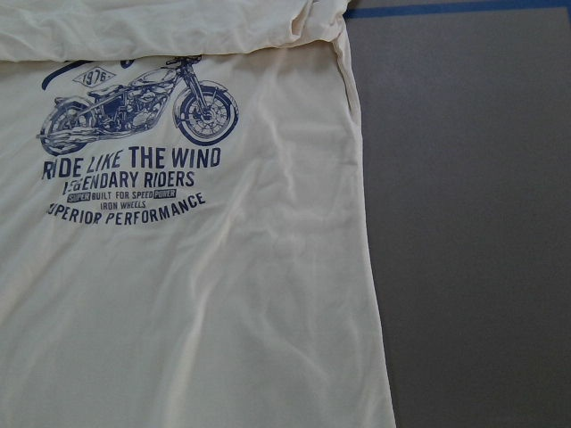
**What's the camera depth reading for pixel [255, 192]?
a. 12.3 inches b. 26.4 inches**
a

**What's the camera depth reading for pixel [434, 135]?
a. 6.3 inches b. 12.4 inches**
b

**What's the camera depth reading for pixel [31, 289]?
a. 5.6 inches b. 2.6 inches c. 11.9 inches d. 1.2 inches**
c

**What's the camera depth reading for pixel [109, 374]?
a. 3.0 inches b. 21.2 inches c. 5.7 inches d. 11.0 inches**
d

**What's the camera depth reading for pixel [380, 66]?
a. 13.3 inches b. 23.5 inches**
a

